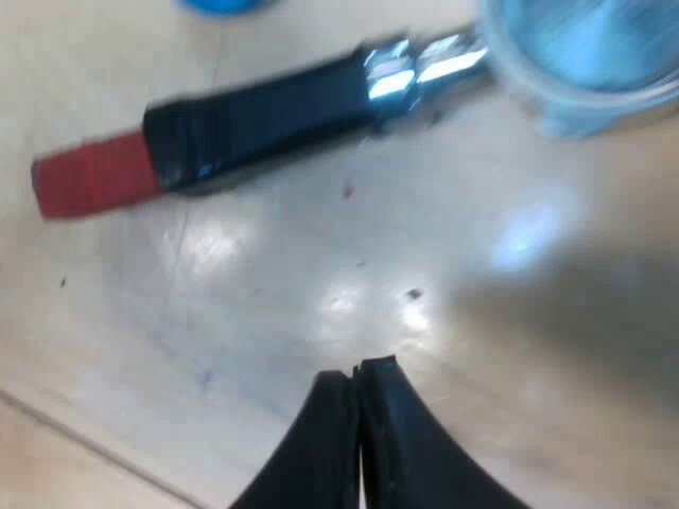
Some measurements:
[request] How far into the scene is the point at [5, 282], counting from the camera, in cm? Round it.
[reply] Approx. 26 cm.
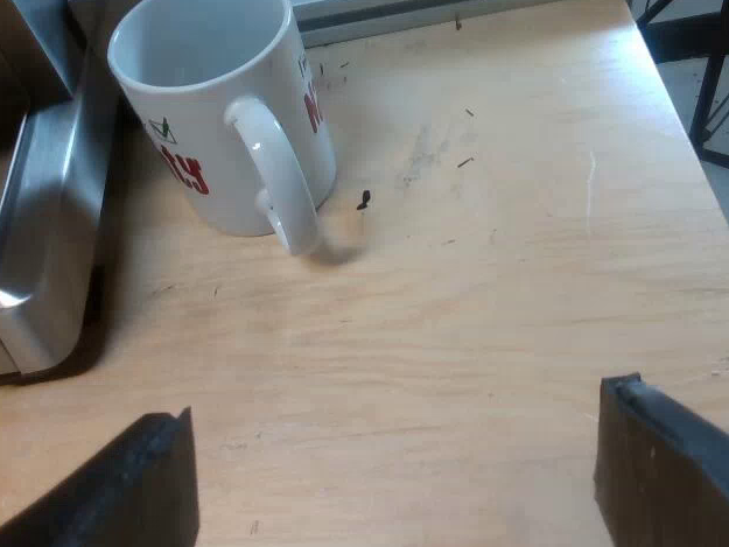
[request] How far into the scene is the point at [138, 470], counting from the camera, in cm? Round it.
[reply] Approx. 9 cm.
